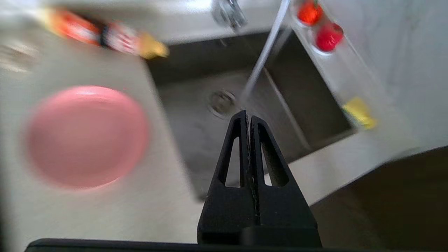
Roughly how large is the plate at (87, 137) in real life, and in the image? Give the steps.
Real size ≈ 19.7 cm
Edges: (87, 85), (87, 188)
Size in pixels = 188 - 85 = 103 px
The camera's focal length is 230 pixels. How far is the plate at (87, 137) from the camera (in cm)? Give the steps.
Depth = focal length * real size / size in pixels = 230 * 19.7 / 103 = 44.0 cm
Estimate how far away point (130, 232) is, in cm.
38.8
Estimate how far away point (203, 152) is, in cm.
70.7
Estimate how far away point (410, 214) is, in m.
1.239
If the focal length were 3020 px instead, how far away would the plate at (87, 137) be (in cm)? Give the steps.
Depth = focal length * real size / size in pixels = 3020 * 19.7 / 103 = 577.6 cm
